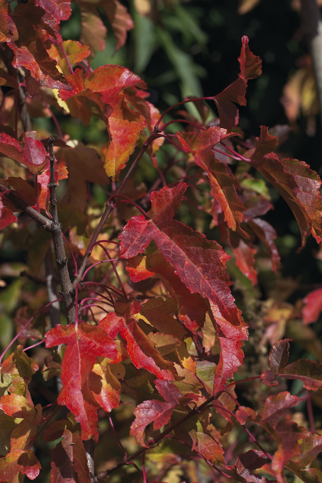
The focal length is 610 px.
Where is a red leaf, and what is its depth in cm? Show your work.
Pixel: (191, 270)
Edge pixels: (151, 196), (241, 363)
Apparent size = √((241 − 151)² + (363 − 196)²) = 190 px
Actual size ≈ 8.4 cm
Distance = focal length × actual size ÷ apparent size = 610 × 8.4 ÷ 190 = 27.0 cm
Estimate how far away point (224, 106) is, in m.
0.276
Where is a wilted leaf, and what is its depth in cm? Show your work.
Pixel: (80, 370)
Edge pixels: (79, 324), (83, 438)
Apparent size = √((83 − 79)² + (438 − 324)²) = 114 px
Actual size ≈ 4.9 cm
Distance = focal length × actual size ÷ apparent size = 610 × 4.9 ÷ 114 = 26.2 cm
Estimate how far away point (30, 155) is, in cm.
26.6
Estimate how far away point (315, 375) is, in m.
0.270
